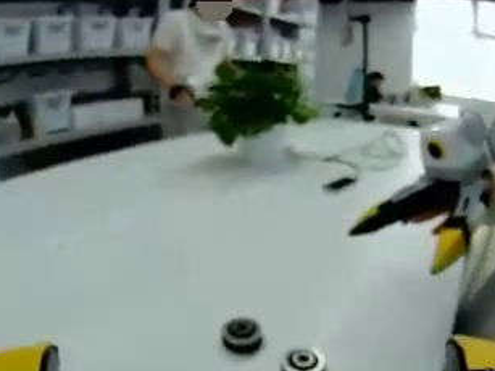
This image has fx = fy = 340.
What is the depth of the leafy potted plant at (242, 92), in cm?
98.1
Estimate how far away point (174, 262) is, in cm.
50.0
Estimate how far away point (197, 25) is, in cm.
160.2
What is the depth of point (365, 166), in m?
0.999
